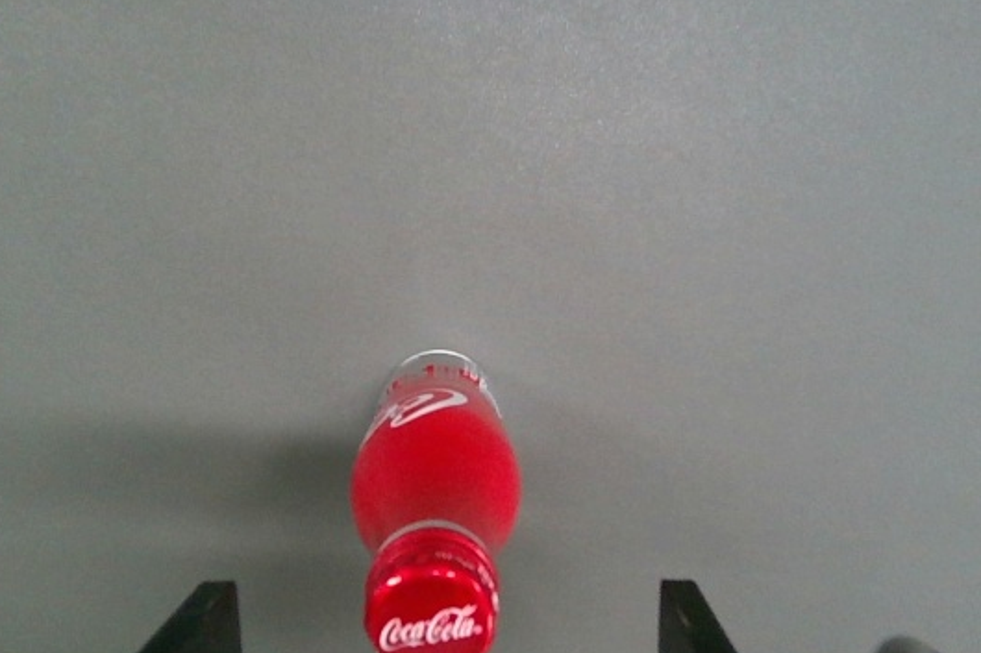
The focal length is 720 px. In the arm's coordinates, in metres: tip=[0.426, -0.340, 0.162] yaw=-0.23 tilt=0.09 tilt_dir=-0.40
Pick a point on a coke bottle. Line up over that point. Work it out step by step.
Coke bottle: at (434, 487)
Spot straight below the gripper: (441, 593)
Offset right in the image ≈ -0.001 m
Offset up in the image ≈ 0.018 m
Image right, in the arm's axes = (cos(yaw), sin(yaw)) = (cos(-0.23), sin(-0.23)) = (0.974, -0.228)
Image up, in the arm's axes = (-sin(yaw), cos(yaw)) = (0.228, 0.974)
Move = offset right × image right + offset up × image up = -0.001 × (0.974, -0.228) + 0.018 × (0.228, 0.974) = (0.003, 0.018) m
Goal = tip + move = (0.426, -0.340) + (0.003, 0.018) = (0.429, -0.322) m
Distance to move = √(0.003² + 0.018²) = 0.018 m
Lined up already (within 0.02 m)? 0.018 < 0.02, so yes
